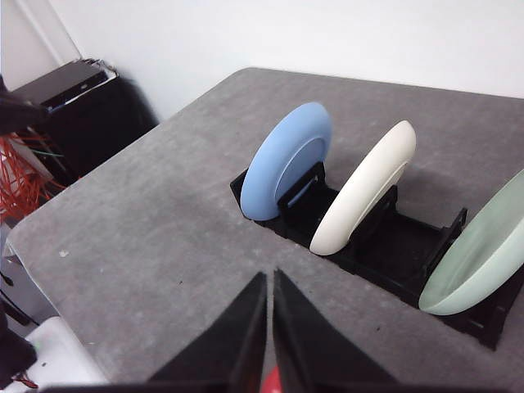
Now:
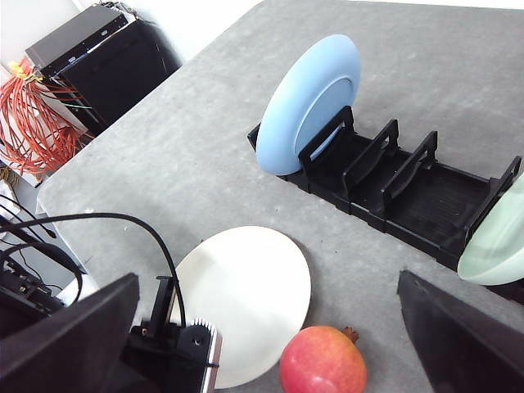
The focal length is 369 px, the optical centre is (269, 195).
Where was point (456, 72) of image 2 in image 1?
hidden
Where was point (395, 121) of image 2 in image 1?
hidden
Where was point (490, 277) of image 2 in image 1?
[446, 305]
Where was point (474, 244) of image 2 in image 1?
[432, 284]
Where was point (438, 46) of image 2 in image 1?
[395, 117]
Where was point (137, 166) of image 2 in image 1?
[116, 211]
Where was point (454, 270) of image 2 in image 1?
[416, 307]
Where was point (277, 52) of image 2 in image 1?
[255, 114]
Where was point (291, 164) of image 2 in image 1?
[270, 210]
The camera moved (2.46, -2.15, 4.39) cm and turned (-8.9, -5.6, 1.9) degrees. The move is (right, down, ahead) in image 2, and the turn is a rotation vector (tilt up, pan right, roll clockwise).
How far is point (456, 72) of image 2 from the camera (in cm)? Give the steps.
Match in image 1: hidden, so can't triangulate
Depth by eye ≈ 58.7 cm
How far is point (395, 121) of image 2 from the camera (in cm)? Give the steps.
Match in image 1: hidden, so can't triangulate
Depth by eye ≈ 46.6 cm
